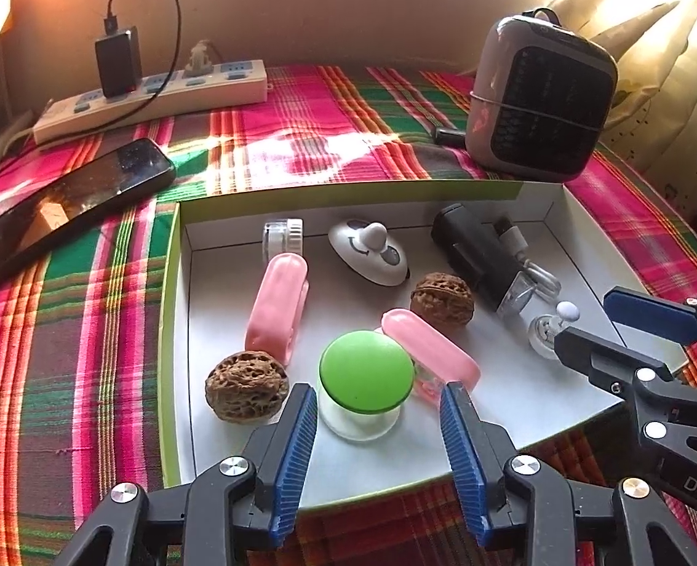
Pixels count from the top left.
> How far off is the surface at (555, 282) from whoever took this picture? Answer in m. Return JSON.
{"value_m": 0.191}
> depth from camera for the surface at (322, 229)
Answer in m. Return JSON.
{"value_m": 0.207}
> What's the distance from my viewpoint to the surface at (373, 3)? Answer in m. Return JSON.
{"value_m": 0.398}
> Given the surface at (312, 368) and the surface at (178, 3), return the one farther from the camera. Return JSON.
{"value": "surface at (178, 3)"}
